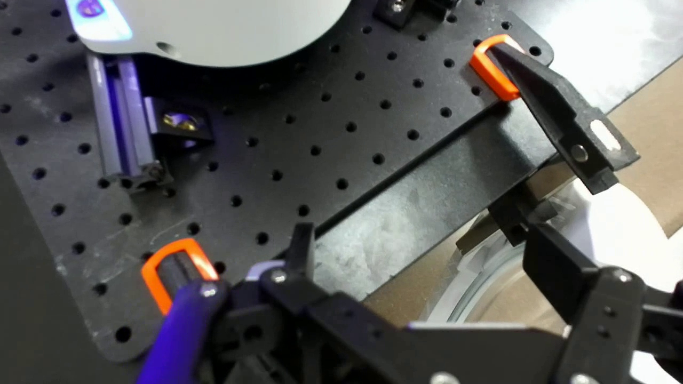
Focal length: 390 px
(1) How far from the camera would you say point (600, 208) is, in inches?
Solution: ~9.1in
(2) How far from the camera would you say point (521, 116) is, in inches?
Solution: ~9.3in
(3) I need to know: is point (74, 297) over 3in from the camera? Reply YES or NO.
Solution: YES
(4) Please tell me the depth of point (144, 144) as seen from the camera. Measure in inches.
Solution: ~7.4in
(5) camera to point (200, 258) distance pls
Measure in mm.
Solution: ~183mm
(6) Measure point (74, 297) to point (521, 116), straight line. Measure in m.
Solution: ~0.258m
